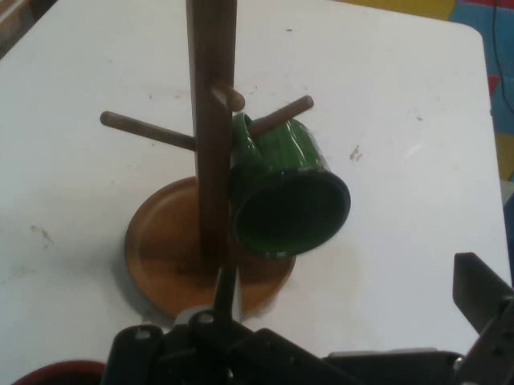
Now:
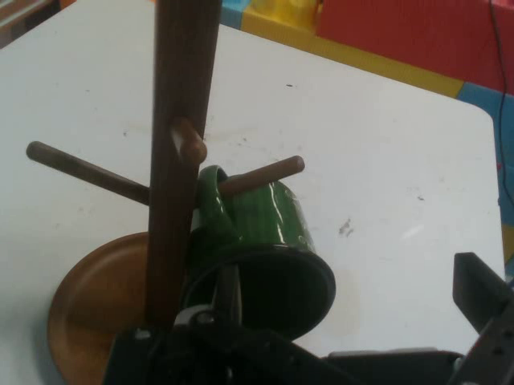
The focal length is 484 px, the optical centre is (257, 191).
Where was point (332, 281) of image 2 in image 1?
[347, 193]
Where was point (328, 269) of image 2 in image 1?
[342, 183]
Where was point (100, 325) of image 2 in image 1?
[165, 254]
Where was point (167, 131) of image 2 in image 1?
[207, 89]
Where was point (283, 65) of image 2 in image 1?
[280, 11]
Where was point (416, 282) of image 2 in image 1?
[420, 191]
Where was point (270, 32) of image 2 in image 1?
out of view
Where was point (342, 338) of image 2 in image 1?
[361, 243]
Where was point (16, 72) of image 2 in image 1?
[44, 54]
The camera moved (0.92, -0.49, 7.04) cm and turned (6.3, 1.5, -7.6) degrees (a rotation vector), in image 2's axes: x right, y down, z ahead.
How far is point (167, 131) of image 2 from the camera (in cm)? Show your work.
In image 1: (207, 89)
Lens distortion: small
Corrected for the turn = (207, 89) rotated by (-6.3, -1.5, 7.6) degrees = (205, 137)
Shift in x = 205 - 167 = 38 px
Pixels from centre = 205 - 257 = -52 px
Depth = (focal length * move right - pixels from centre * move ahead) / shift = (484 * 0.92 - (-52) * 7.04) / 38 = (445.28 - (-366.08)) / 38 = 811.36 / 38 = 21.4 cm
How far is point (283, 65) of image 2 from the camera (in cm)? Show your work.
In image 1: (280, 11)
Lens distortion: small
Corrected for the turn = (280, 11) rotated by (-6.3, -1.5, 7.6) degrees = (286, 73)
Shift in y = 73 - 65 = 8 px, too small to triangulate
Depth by eye ≈ 65.0 cm
